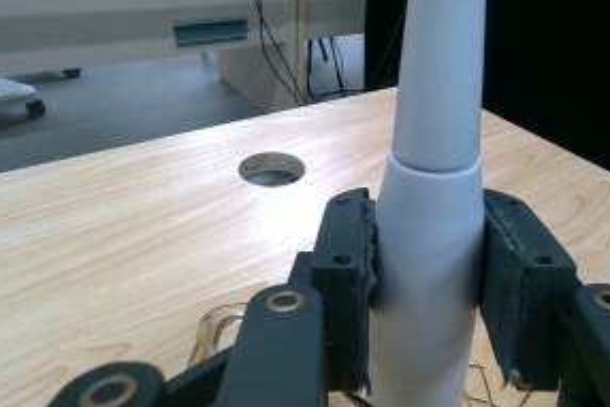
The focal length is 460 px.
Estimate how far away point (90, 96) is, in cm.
161.6
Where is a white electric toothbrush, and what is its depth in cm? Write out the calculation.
Location: (429, 218)
Edges: (381, 186), (482, 191)
Apparent size = √((482 − 381)² + (191 − 186)²) = 101 px
Real size ≈ 2.0 cm
Depth = focal length × real size / apparent size = 460 × 2.0 / 101 = 9.1 cm
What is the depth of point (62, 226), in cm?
27.5
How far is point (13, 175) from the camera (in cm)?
30.8
